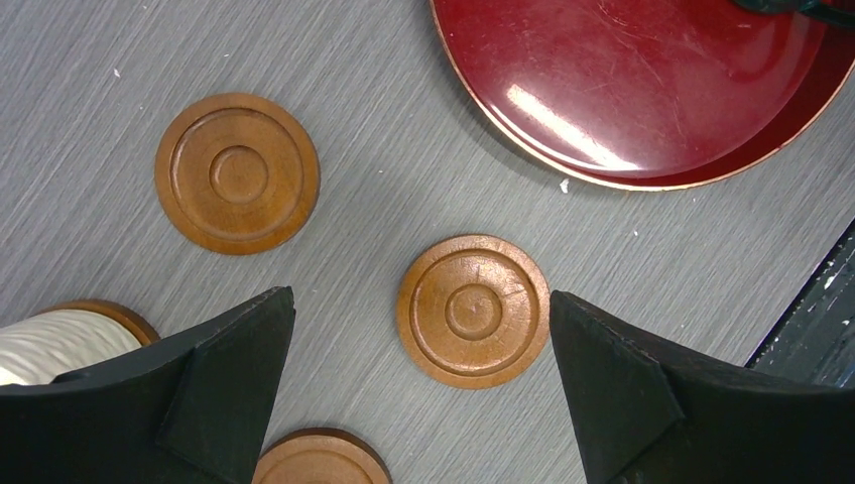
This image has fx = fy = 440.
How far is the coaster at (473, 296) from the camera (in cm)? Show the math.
Actual size: about 10.8 cm
Edges: (473, 235), (473, 388)
Apparent size = 388 - 235 = 153 px
Distance = focal length * actual size / apparent size = 440 * 10.8 / 153 = 31.1 cm
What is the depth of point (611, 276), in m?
0.317
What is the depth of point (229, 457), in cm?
10.1
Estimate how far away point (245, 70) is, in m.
0.300
